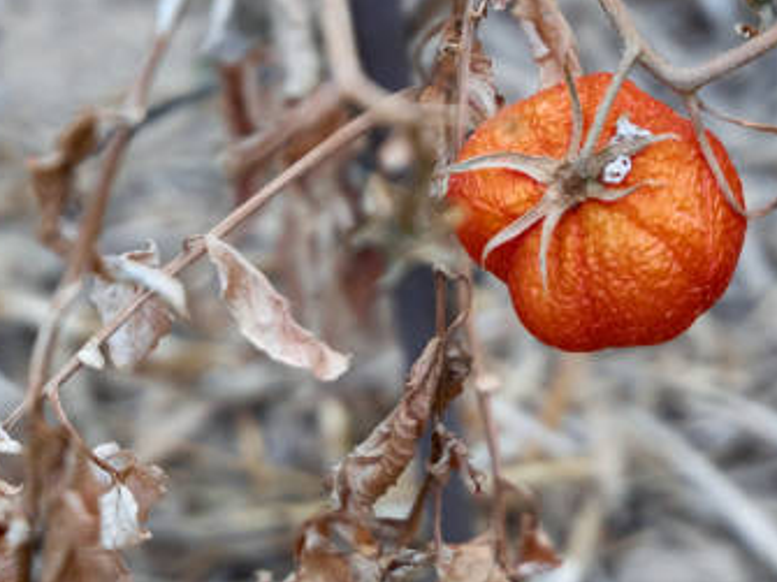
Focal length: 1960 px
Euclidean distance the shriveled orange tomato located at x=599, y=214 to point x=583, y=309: 19 mm.
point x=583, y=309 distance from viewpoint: 388 mm.
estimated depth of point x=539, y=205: 384 mm.
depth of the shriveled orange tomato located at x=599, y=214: 387 mm.
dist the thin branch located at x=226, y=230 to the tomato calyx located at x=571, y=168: 73 mm.
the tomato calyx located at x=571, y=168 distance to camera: 382 mm.
